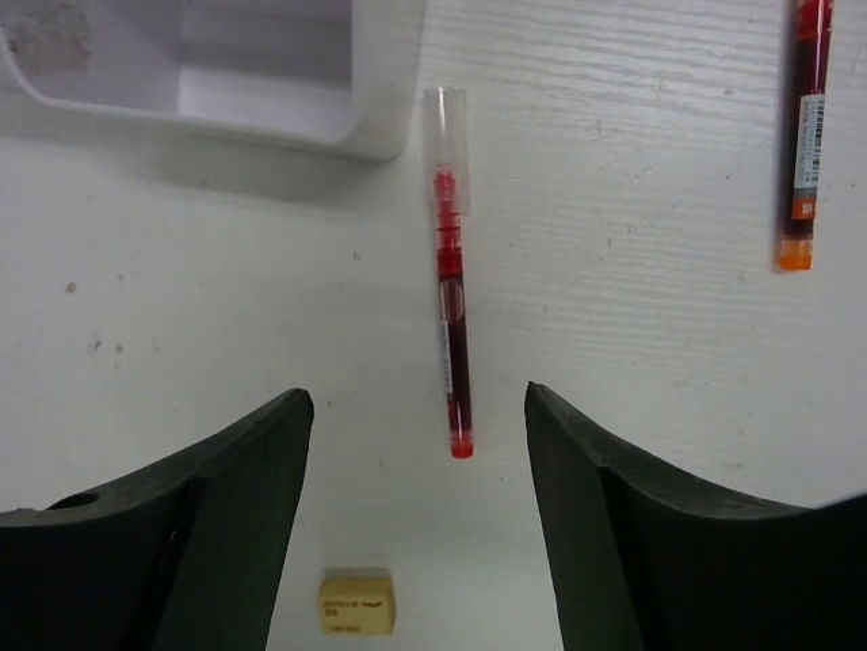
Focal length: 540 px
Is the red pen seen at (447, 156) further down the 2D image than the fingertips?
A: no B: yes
A
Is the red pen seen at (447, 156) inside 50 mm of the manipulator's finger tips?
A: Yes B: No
B
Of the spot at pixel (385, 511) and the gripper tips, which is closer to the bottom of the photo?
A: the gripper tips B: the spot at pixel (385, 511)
B
